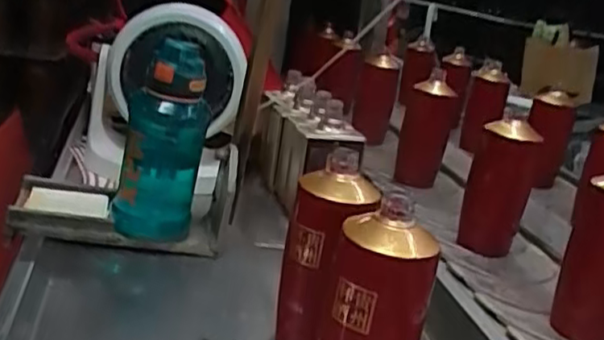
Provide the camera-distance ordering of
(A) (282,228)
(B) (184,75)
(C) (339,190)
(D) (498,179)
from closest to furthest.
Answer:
(C) (339,190) < (B) (184,75) < (A) (282,228) < (D) (498,179)

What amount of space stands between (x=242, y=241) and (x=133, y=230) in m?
0.17

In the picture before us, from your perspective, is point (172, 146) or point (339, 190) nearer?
point (339, 190)

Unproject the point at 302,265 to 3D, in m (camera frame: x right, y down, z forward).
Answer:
(0.000, 0.088, 0.588)

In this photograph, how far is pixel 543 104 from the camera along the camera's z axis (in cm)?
130.0

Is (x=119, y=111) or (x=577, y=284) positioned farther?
(x=119, y=111)

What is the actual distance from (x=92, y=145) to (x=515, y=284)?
1.974 ft

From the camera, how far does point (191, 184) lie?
75.4 centimetres

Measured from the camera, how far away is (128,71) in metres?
0.84

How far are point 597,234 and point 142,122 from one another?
518 millimetres

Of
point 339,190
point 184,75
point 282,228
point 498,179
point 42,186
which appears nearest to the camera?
point 339,190

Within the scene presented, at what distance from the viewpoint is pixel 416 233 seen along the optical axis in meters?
0.49

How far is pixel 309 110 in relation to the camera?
2.945 ft

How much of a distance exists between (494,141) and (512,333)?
0.28 m

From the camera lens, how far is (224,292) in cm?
73.5

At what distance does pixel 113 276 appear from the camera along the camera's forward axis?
722 millimetres

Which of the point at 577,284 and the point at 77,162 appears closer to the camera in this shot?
the point at 577,284

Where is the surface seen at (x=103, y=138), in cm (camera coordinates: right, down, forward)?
(-28.0, -4.4, 90.1)

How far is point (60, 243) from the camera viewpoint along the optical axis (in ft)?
2.37

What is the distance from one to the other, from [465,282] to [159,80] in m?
0.43

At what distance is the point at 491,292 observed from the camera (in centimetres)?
75.3

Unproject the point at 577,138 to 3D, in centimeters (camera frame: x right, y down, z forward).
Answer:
(61.2, -6.9, 142.2)

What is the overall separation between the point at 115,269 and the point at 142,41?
0.30 m
